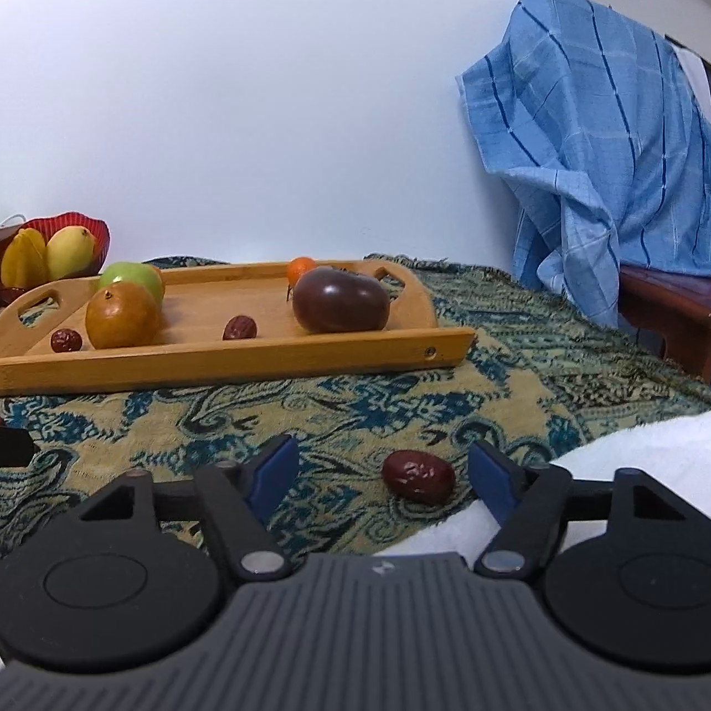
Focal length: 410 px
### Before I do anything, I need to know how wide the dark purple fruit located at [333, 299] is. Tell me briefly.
Somewhere near 4 cm.

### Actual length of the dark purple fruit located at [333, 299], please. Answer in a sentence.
I make the dark purple fruit located at [333, 299] about 6 cm.

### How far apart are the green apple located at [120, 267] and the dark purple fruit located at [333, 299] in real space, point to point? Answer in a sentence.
It comes to 18 cm.

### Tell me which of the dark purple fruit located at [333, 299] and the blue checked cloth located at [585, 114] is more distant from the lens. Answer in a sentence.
The blue checked cloth is more distant.

